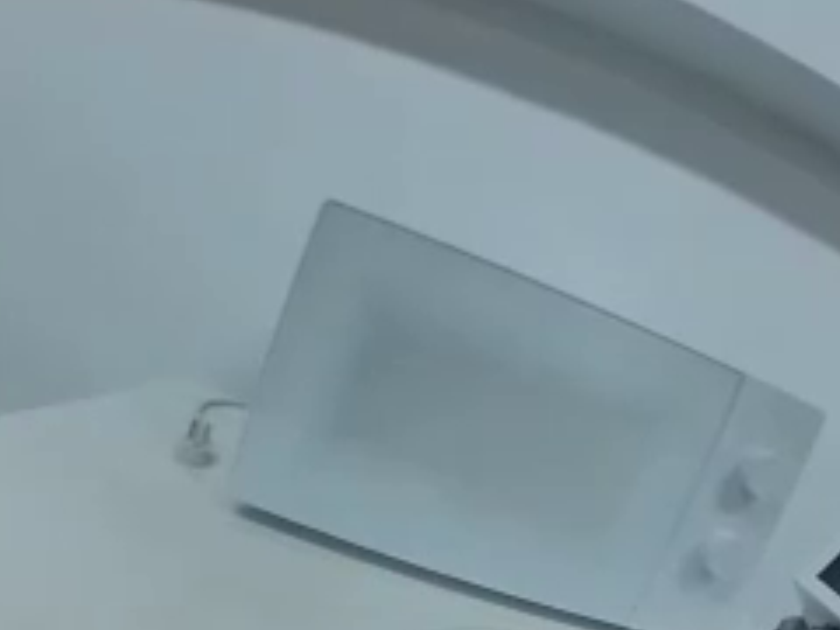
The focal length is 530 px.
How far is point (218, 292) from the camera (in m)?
0.79
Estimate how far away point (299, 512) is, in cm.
39.3
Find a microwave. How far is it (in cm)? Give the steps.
Location: (502, 414)
Endpoints: (462, 590), (579, 298)
Span in pixels = sqrt((579 - 462)**2 + (590 - 298)**2) = 315 px
Real span ~ 25.1 cm
Depth = focal length * real span / span in pixels = 530 * 25.1 / 315 = 42.2 cm
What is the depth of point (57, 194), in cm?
76.1
